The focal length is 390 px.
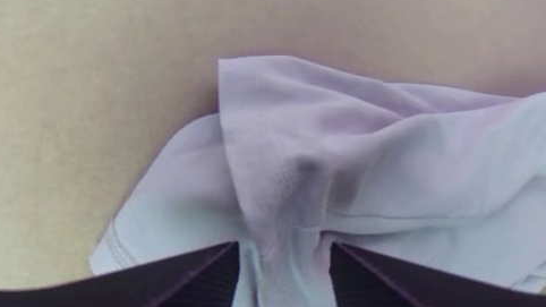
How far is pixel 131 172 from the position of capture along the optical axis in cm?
17.1

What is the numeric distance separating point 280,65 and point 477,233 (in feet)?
0.530

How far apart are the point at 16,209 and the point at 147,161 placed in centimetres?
6.7

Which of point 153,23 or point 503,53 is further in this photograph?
point 503,53

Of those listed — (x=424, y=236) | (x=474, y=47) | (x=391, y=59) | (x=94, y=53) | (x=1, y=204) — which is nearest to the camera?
(x=1, y=204)

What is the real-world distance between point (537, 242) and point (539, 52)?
11.82 inches

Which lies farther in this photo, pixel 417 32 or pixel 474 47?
pixel 474 47

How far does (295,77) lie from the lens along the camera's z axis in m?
0.201

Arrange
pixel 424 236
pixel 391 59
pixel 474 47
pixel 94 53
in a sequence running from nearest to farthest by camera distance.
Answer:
pixel 94 53
pixel 424 236
pixel 391 59
pixel 474 47

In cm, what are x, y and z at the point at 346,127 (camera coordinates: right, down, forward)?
(3.7, -1.3, 19.8)

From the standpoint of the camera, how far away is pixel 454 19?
32.1 cm

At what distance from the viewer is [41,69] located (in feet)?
0.528

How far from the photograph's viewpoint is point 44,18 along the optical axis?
16.5cm

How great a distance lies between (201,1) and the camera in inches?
8.12

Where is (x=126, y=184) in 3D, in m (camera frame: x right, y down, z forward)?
(-0.067, 0.014, 0.169)

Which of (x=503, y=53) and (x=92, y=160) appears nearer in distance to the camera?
(x=92, y=160)

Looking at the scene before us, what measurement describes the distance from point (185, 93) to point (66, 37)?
6.9cm

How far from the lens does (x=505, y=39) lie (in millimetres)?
365

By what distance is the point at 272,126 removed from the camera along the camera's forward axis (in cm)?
18.3

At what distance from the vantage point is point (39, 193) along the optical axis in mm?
151

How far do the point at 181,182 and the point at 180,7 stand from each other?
3.89 inches

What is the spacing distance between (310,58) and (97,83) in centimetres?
12.4

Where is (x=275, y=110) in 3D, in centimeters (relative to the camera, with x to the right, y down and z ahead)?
(0.1, -2.1, 18.8)
